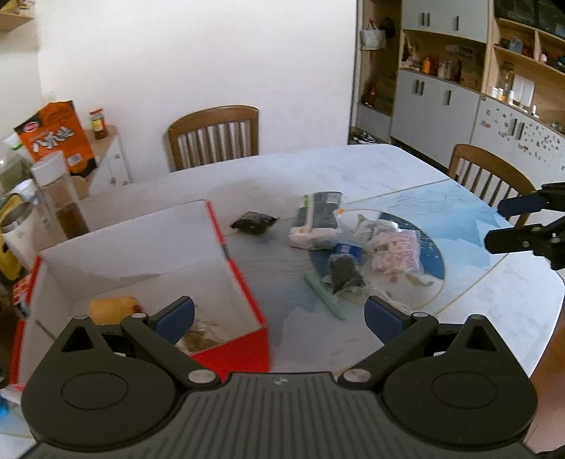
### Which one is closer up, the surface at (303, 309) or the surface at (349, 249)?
The surface at (303, 309).

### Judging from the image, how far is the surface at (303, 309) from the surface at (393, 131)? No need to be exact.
277 cm.

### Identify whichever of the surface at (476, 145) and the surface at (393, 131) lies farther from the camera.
The surface at (393, 131).

